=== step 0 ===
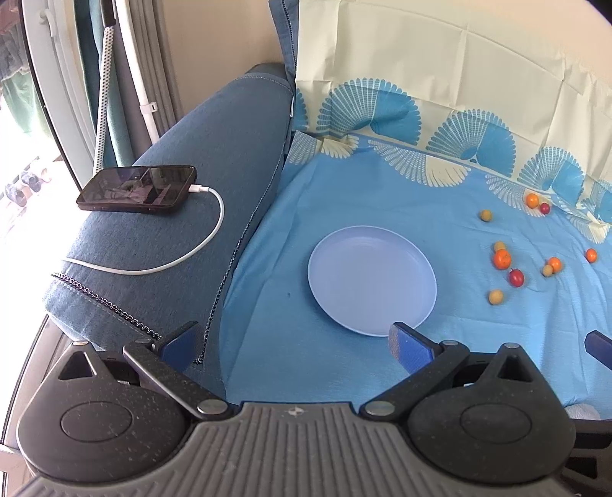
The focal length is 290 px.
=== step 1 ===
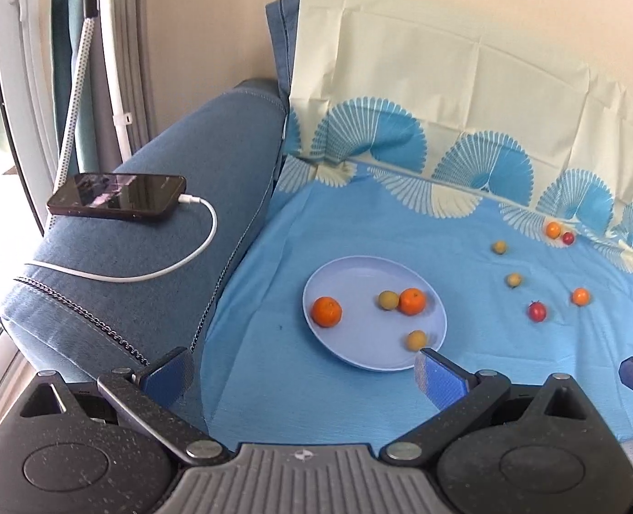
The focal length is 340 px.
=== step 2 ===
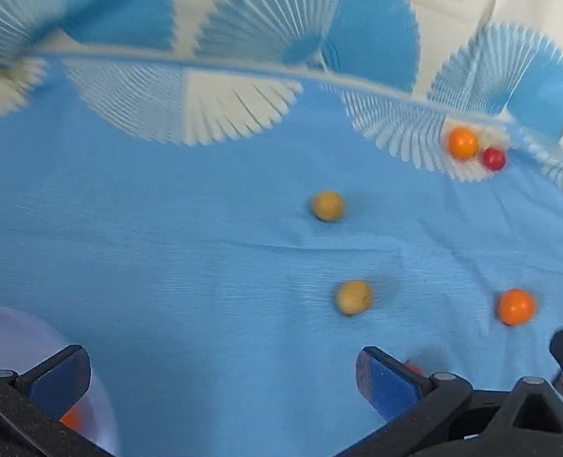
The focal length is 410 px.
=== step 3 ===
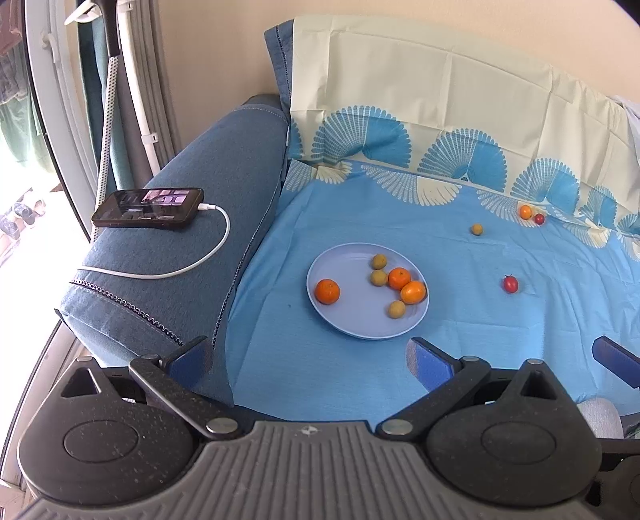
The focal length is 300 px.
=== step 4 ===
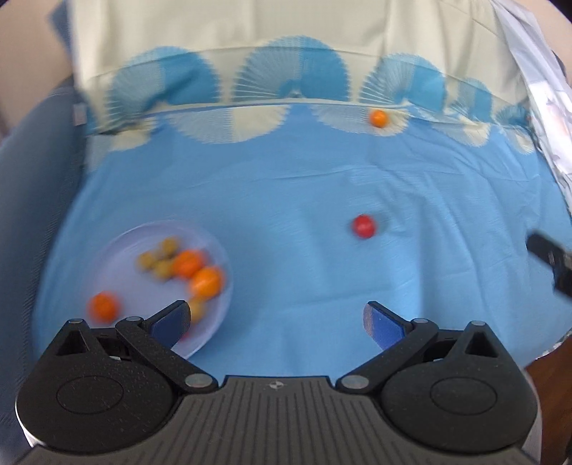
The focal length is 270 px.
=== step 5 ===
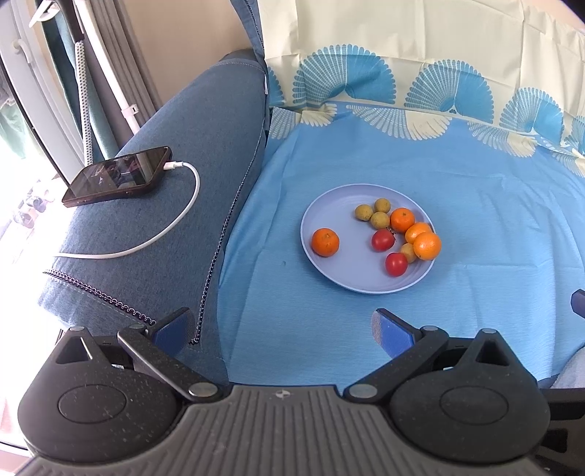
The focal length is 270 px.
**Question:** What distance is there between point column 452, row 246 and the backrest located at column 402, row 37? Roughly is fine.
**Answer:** 0.49m.

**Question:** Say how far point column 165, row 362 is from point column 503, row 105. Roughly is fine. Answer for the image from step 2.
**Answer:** 0.54m.

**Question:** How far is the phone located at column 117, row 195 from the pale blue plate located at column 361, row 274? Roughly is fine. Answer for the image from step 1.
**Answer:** 0.34m.

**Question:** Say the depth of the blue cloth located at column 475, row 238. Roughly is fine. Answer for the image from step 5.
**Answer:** 0.35m.

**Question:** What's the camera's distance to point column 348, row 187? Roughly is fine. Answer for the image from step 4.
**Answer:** 0.40m.

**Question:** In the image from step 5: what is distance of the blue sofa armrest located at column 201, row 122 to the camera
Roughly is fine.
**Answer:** 0.37m.

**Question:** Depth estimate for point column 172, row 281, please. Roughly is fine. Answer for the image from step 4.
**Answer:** 0.30m.

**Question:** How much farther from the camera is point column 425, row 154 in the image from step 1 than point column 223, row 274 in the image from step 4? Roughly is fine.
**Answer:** 0.41m.

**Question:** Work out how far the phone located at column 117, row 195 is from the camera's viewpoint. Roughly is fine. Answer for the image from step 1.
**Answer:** 0.31m.

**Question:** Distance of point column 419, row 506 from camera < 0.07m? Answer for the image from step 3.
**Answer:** Yes.

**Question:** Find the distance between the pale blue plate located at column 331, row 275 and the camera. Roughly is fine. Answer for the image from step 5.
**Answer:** 0.35m.

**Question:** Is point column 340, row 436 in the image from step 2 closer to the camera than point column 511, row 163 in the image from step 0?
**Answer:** Yes.

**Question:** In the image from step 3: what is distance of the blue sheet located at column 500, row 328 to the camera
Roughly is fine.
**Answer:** 0.42m.

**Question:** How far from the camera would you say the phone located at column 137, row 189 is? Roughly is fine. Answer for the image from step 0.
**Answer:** 0.29m.

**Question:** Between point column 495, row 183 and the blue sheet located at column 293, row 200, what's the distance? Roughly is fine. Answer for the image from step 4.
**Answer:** 0.46m.

